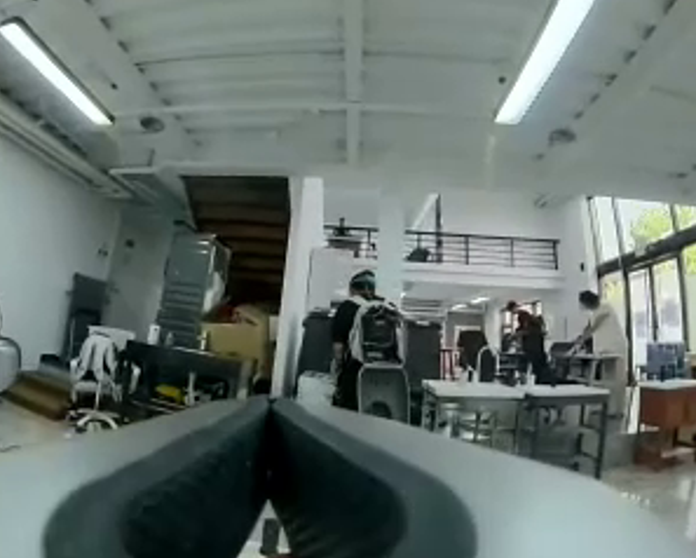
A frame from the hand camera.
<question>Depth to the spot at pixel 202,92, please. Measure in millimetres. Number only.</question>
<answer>2436</answer>
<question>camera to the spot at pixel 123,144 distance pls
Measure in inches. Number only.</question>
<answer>119.2</answer>
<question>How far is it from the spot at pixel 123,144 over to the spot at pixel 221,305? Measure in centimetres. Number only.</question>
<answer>202.5</answer>
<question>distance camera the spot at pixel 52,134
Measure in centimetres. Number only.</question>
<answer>251.7</answer>
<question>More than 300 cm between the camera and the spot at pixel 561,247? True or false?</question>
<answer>true</answer>
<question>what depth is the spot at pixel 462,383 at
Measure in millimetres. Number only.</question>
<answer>3069</answer>
